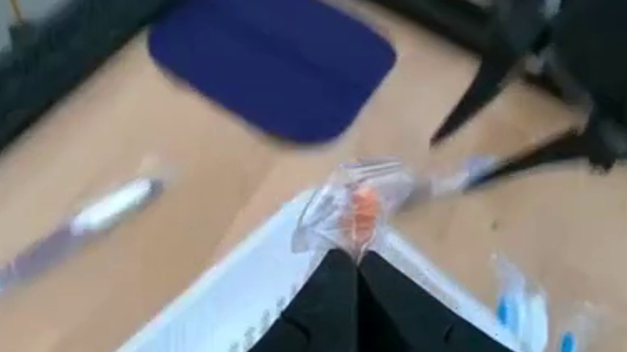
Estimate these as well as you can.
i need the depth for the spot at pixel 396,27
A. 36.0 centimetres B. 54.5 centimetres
B
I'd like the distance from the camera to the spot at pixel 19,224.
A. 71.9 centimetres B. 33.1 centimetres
B
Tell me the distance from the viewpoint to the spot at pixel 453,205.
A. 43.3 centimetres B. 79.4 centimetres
A
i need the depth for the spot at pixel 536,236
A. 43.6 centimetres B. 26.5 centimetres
A
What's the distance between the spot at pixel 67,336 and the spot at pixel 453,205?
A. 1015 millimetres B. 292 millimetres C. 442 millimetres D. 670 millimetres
B
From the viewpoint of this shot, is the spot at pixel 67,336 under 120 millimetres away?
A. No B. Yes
A
